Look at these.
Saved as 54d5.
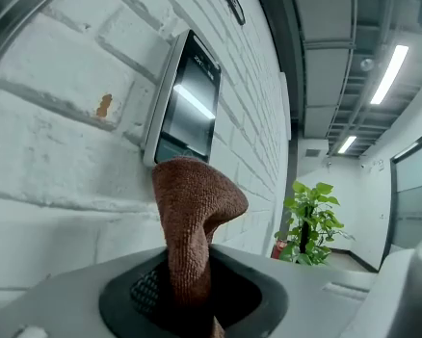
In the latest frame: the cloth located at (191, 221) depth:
7.9 centimeters
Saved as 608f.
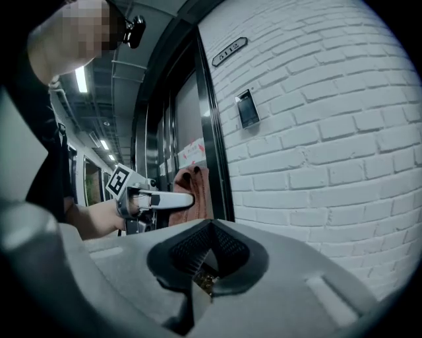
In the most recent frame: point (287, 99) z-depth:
24.7 centimeters
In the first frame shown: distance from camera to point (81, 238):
7.1 centimeters
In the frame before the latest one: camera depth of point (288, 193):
311.5 centimeters
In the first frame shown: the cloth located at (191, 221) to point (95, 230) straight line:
7.3 centimeters
